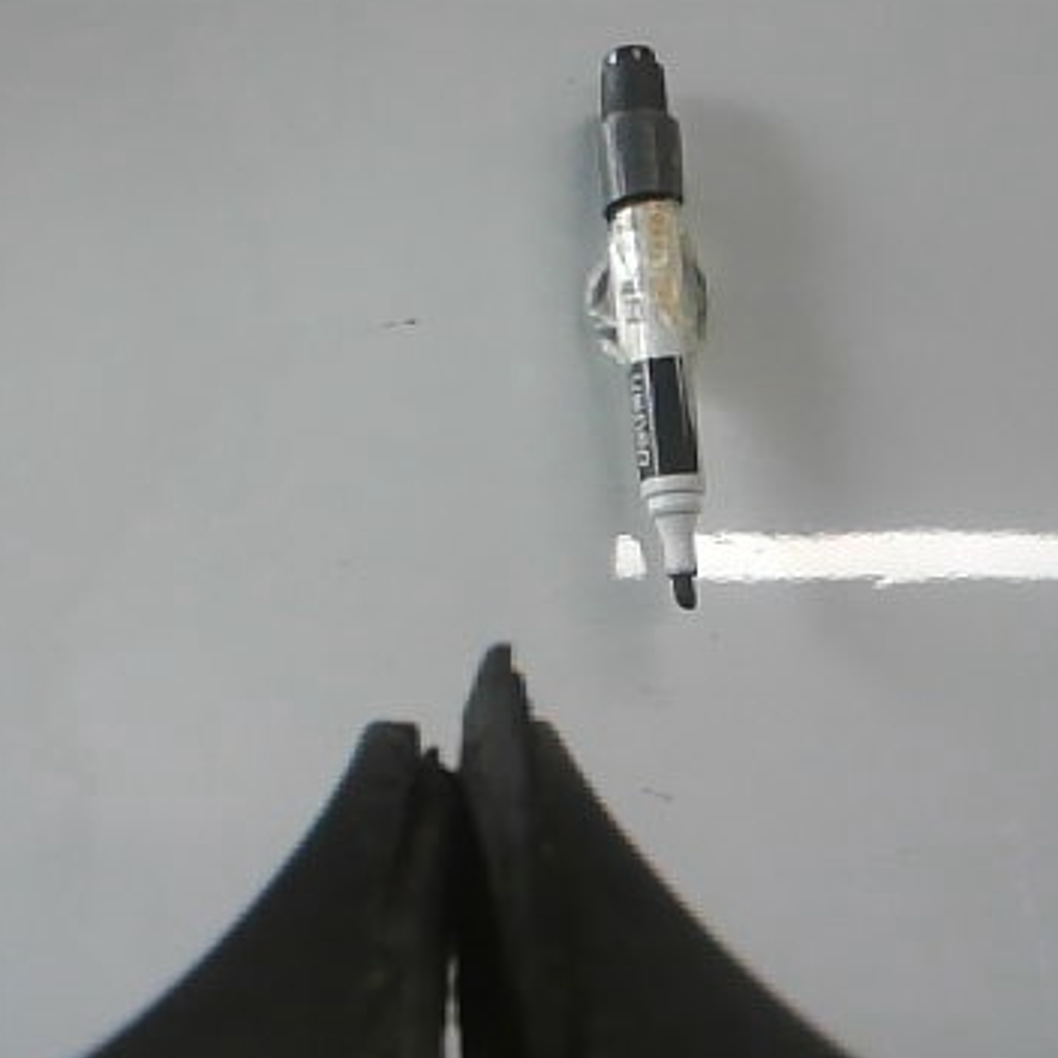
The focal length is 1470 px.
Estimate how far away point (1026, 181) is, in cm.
37.2
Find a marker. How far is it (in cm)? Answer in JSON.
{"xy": [647, 293], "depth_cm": 34.6}
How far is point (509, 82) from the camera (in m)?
0.381
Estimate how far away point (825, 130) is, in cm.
37.6
